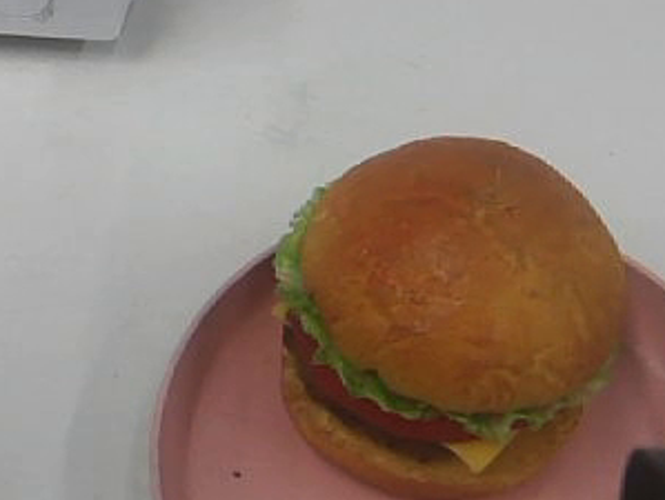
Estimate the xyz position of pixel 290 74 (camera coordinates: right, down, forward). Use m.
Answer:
(-0.020, -0.083, 0.522)

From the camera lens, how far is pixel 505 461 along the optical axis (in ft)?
1.188

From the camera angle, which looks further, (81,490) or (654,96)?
(654,96)

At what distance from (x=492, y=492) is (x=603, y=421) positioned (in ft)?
0.182

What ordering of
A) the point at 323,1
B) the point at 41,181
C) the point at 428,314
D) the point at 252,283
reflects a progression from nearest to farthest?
1. the point at 428,314
2. the point at 252,283
3. the point at 41,181
4. the point at 323,1

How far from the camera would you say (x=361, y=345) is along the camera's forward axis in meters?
0.345

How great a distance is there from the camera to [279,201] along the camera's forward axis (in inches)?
18.39

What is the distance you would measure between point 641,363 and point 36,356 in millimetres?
223

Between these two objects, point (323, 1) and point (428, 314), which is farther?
point (323, 1)

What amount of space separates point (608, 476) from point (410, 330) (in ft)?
0.334

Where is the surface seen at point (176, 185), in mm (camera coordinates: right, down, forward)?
(-67, -28, 472)

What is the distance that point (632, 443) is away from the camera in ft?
1.296

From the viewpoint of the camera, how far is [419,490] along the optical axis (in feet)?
1.220

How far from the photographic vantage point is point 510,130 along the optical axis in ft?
1.642

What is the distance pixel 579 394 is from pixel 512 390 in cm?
3.1

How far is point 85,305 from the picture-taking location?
428 mm

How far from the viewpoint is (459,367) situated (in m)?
0.335

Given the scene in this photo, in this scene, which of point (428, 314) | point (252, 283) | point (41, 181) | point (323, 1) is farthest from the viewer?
point (323, 1)

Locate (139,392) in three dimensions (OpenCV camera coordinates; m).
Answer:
(-0.070, 0.052, 0.403)

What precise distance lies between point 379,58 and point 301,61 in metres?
0.037

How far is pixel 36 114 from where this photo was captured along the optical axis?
1.645 feet

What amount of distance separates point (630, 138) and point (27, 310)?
0.271m

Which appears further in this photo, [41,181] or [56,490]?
[41,181]
